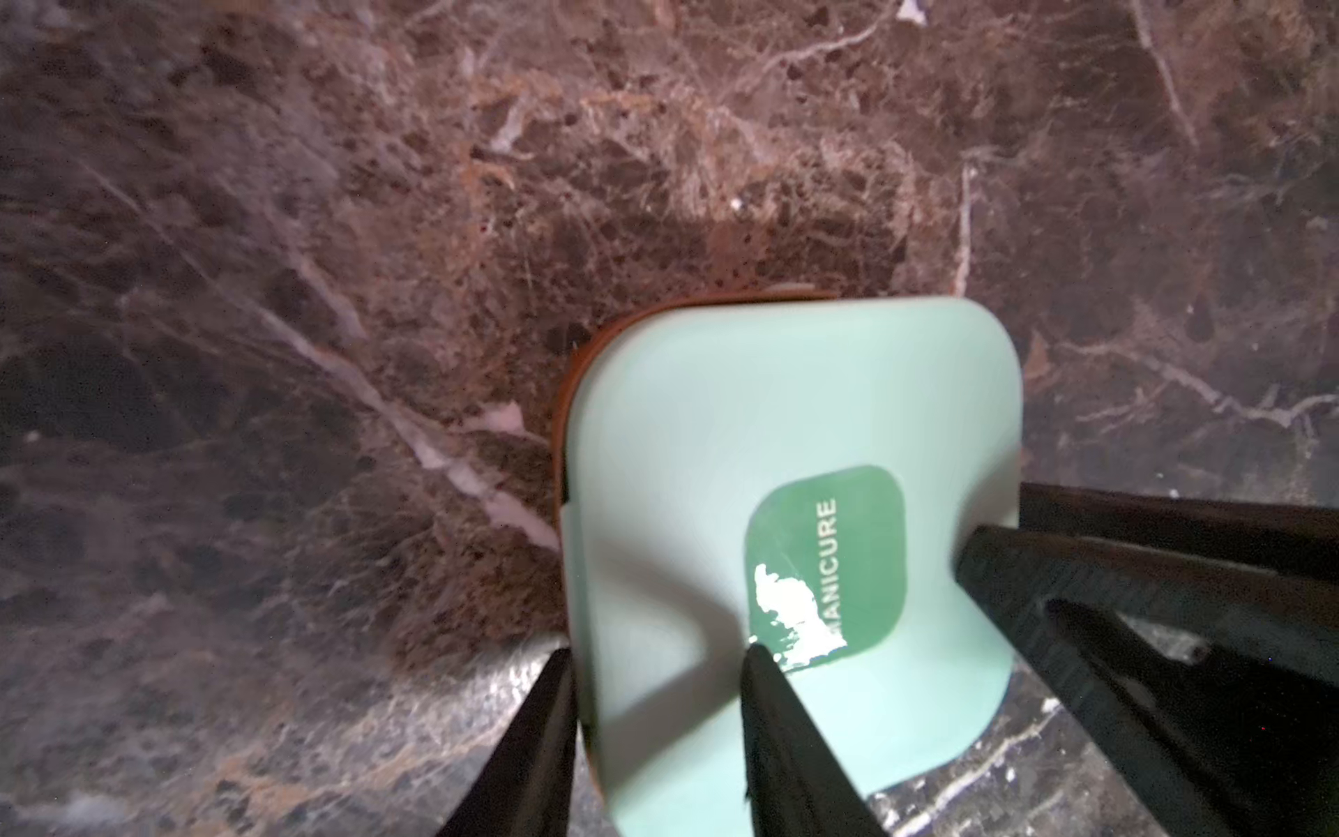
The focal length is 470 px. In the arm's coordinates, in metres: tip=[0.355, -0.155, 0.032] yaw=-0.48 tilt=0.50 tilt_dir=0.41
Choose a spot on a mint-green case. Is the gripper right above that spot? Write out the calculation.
Mint-green case: pixel (746, 416)
Going straight down, the gripper lands at: (658, 671)
Error right in the picture ≈ 0.013 m
Error up in the picture ≈ 0.049 m
Picture right, in the arm's axes = (cos(yaw), sin(yaw)) = (cos(-0.48), sin(-0.48)) = (0.887, -0.462)
Picture up, in the arm's axes = (-sin(yaw), cos(yaw)) = (0.462, 0.887)
Move = error right × picture right + error up × picture up = 0.013 × (0.887, -0.462) + 0.049 × (0.462, 0.887) = (0.034, 0.037) m
Goal = tip + move = (0.355, -0.155) + (0.034, 0.037) = (0.389, -0.118) m
Distance to move = √(0.034² + 0.037²) = 0.050 m
Lined up (within 0.02 m)? 0.050 ≥ 0.02, so no
